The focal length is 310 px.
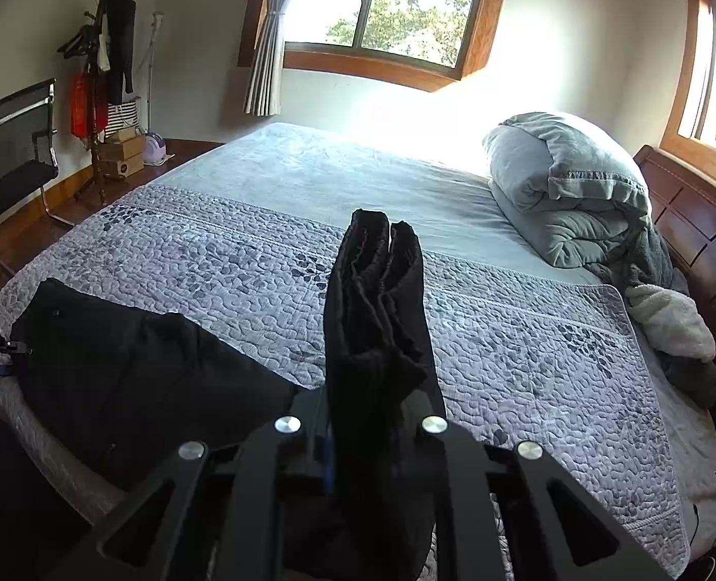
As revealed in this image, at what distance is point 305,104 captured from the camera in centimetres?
188.4

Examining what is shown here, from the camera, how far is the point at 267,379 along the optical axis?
379 mm

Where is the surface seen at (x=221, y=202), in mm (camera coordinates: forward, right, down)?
(792, -383, -245)

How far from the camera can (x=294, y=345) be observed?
46.7 centimetres

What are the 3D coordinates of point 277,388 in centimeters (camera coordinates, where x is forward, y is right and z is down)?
(37.5, -10.2, 12.5)

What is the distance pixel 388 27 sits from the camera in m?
1.552

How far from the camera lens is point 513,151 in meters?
1.007

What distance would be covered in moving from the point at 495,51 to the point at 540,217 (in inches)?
56.87

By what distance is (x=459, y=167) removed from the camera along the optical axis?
144.7 cm

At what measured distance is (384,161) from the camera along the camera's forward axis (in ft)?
4.275

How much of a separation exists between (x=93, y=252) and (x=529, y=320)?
985mm

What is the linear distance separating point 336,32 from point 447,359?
2231 mm

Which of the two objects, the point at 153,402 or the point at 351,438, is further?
the point at 153,402

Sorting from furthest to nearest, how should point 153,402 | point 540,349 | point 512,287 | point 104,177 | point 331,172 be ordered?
point 104,177 → point 331,172 → point 512,287 → point 540,349 → point 153,402

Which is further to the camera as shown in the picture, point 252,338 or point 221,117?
point 221,117

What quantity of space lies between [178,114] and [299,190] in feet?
6.804

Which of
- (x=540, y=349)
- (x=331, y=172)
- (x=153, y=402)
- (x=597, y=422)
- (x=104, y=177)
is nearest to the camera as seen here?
(x=153, y=402)

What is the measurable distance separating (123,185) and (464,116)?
2.484m

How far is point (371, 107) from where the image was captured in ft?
6.012

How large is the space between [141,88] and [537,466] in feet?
9.745

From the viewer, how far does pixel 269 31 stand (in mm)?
1444

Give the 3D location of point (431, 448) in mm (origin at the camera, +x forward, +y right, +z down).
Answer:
(75, 20, 43)
